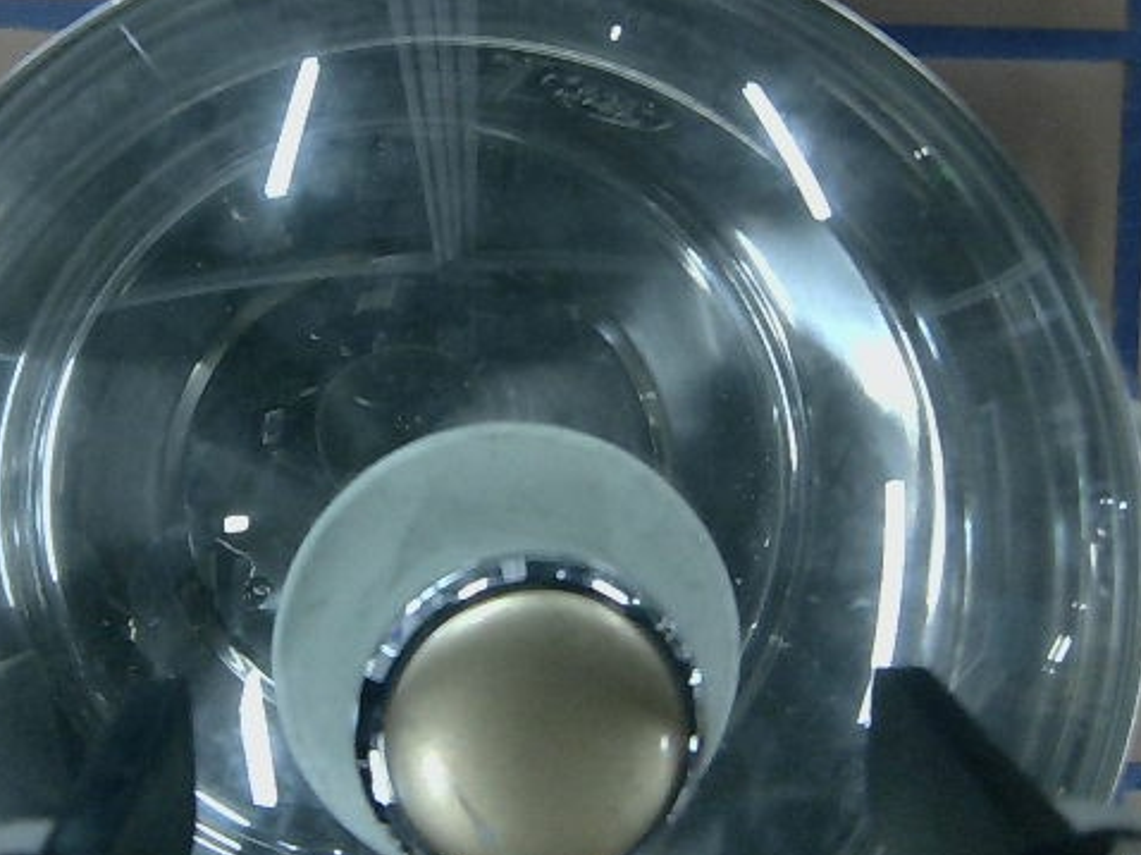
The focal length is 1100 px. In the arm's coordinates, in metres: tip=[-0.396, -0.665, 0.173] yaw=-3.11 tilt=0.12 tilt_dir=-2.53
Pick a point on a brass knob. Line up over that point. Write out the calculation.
Brass knob: at (538, 727)
Spot straight below the gripper: (521, 698)
Gap right in the picture: about -0.002 m
Gap up in the picture: about 0.006 m (as if seen from straight overhead; perspective puts the point's pixel below the landing spot)
Picture right, in the arm's axes = (cos(yaw), sin(yaw)) = (cos(-3.11), sin(-3.11)) = (-1.000, -0.032)
Picture up, in the arm's axes = (-sin(yaw), cos(yaw)) = (0.032, -1.000)
Move = gap right * picture right + gap up * picture up = -0.002 * (-1.000, -0.032) + 0.006 * (0.032, -1.000) = (0.002, -0.006) m
New position = tip + move = (-0.396, -0.665) + (0.002, -0.006) = (-0.394, -0.671) m
Distance to move = sqrt(0.002^2 + (-0.006)^2) = 0.006 m
Lined up already (within 0.02 m)? 0.006 < 0.02, so yes
